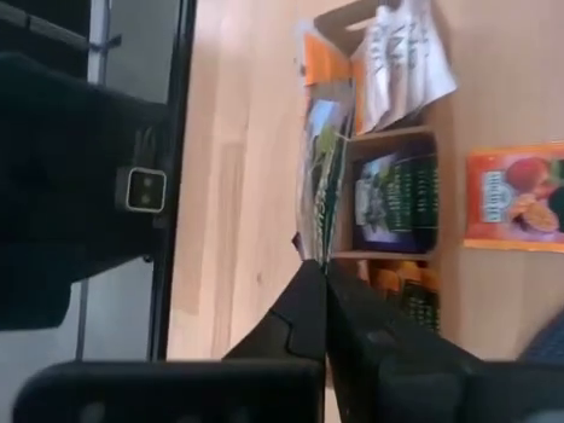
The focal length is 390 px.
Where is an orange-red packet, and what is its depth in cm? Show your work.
Location: (540, 186)
Opposite edges: (540, 145), (540, 250)
Size in the image = 250 - 145 = 105 px
Physical size ≈ 6.4 cm
Distance = focal length · physical size / size in the image = 390 · 6.4 / 105 = 23.8 cm
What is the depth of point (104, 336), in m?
1.954
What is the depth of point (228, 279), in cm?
38.2
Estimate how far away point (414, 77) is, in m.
0.216
